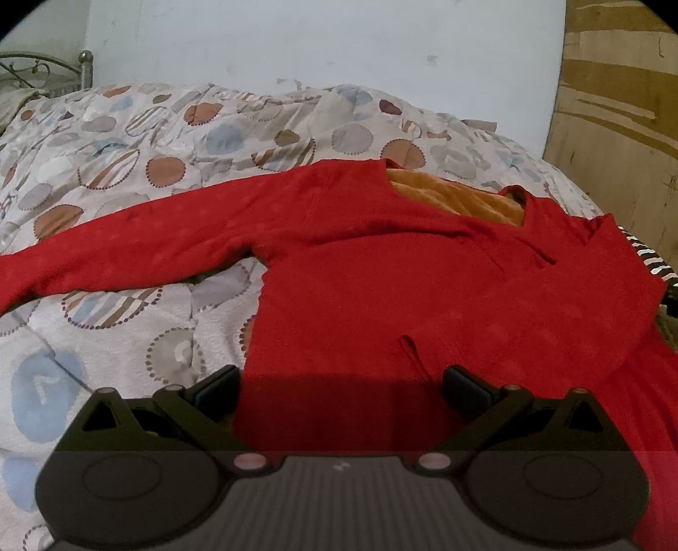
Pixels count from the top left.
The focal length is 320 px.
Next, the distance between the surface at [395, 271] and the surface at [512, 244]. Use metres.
They're about 0.129 m apart.
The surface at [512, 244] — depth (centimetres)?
Maybe 23.8 cm.
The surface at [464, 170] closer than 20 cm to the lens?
no
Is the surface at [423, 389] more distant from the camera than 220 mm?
no
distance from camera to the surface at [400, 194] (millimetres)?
Somewhere near 270 mm.
